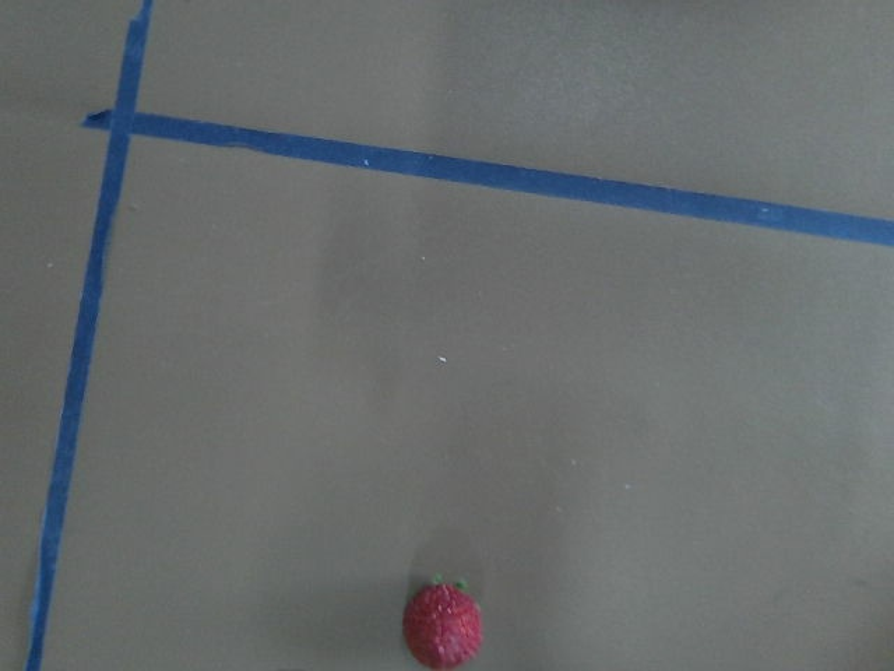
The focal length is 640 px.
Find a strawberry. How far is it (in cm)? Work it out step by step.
Pixel: (442, 618)
Edges: (404, 626), (481, 626)
Apparent size = 481 - 404 = 77 px
True size ≈ 3.1 cm
Distance from the camera = focal length · true size / apparent size = 640 · 3.1 / 77 = 25.8 cm
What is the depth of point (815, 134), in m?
0.262
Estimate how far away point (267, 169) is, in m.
0.285
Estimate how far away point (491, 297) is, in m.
0.275
